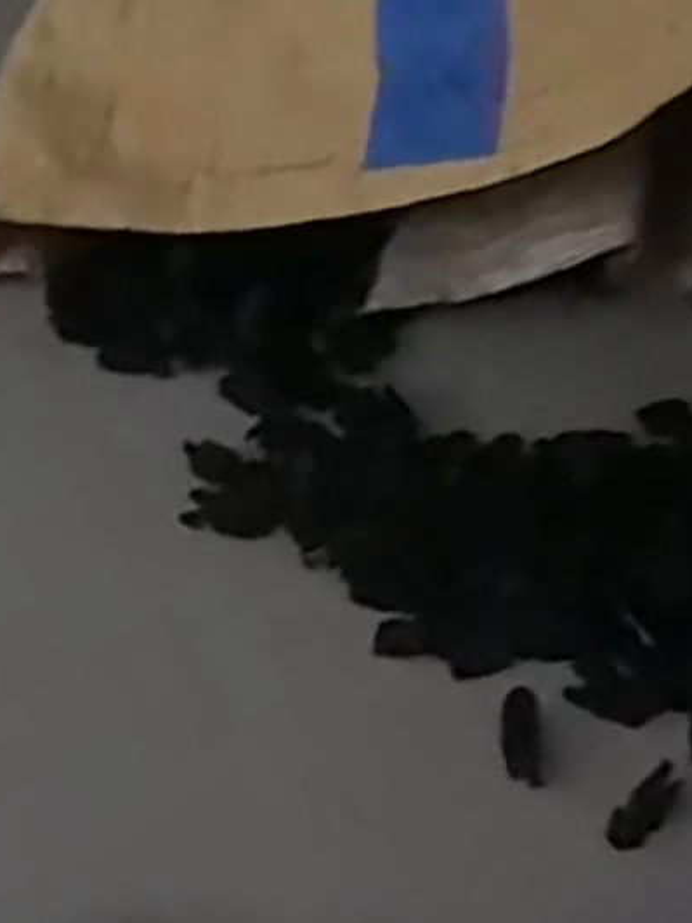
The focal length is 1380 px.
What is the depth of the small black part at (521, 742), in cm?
42.7
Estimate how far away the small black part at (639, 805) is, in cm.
41.7
